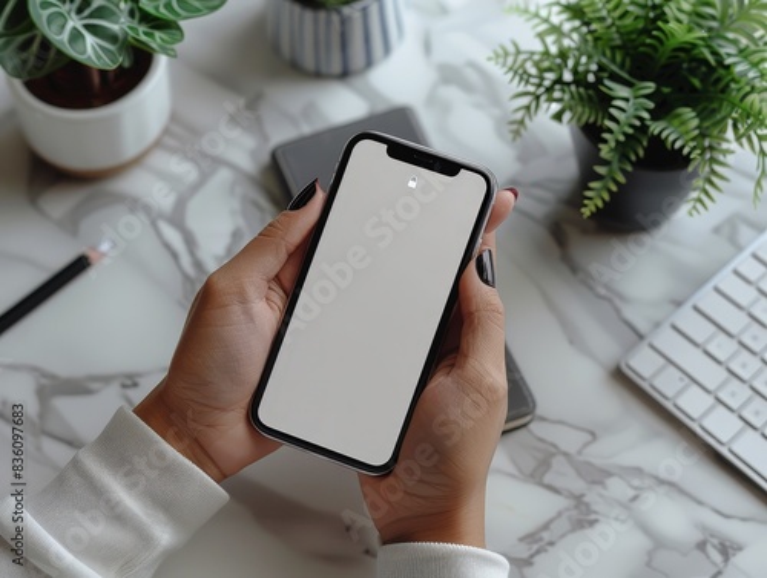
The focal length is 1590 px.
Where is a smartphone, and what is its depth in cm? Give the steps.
Location: (373, 301)
Edge pixels: (315, 451), (428, 151)
Span in the image = sqrt((428 - 315)^2 + (451 - 151)^2) = 321 px
True span ≈ 15.0 cm
Distance from the camera = focal length * true span / span in the image = 1590 * 15.0 / 321 = 74.3 cm
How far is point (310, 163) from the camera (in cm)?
81.4
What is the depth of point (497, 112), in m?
0.842
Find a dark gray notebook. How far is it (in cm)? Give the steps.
Location: (324, 166)
Edge pixels: (321, 132), (533, 414)
Span in the image = sqrt((533 - 321)^2 + (414 - 132)^2) = 353 px
True span ≈ 18.1 cm
Distance from the camera = focal length * true span / span in the image = 1590 * 18.1 / 353 = 81.5 cm
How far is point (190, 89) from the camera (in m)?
0.844
